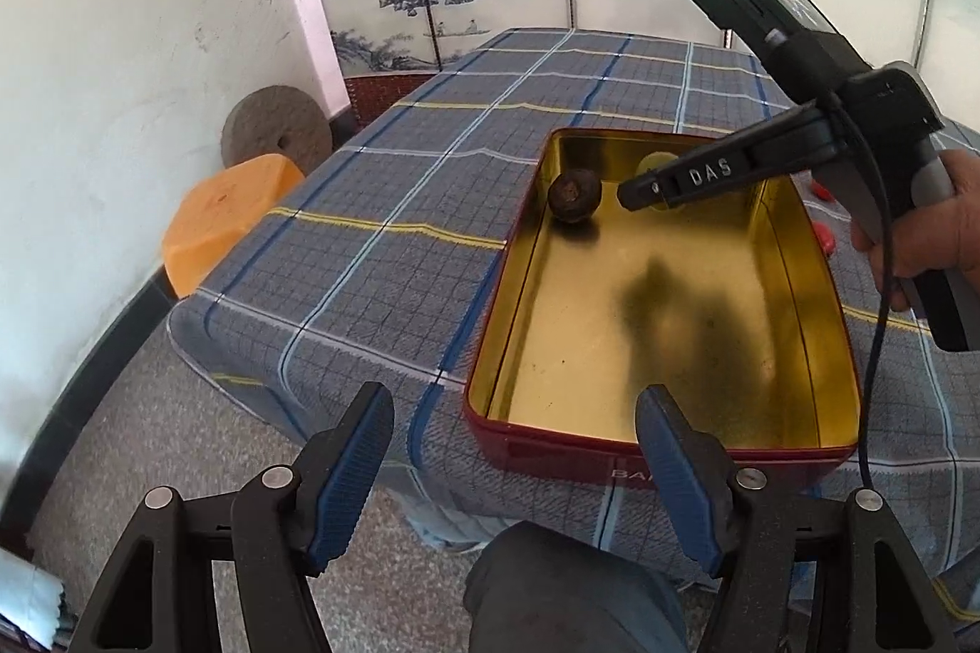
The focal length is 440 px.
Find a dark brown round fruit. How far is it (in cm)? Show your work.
Position in the image: (573, 196)
Opposite edges: (574, 168), (574, 224)
Size in the image = 224 - 168 = 56 px
Actual size ~ 3.9 cm
Distance = focal length * actual size / size in the image = 440 * 3.9 / 56 = 30.6 cm
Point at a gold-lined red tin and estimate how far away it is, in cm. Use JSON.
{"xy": [782, 426], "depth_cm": 18.6}
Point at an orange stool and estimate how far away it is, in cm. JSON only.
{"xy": [226, 219], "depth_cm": 68.4}
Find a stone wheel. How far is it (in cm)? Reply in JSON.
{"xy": [276, 137], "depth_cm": 138.6}
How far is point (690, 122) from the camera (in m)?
0.406
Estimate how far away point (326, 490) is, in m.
0.069
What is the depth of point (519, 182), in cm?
35.6
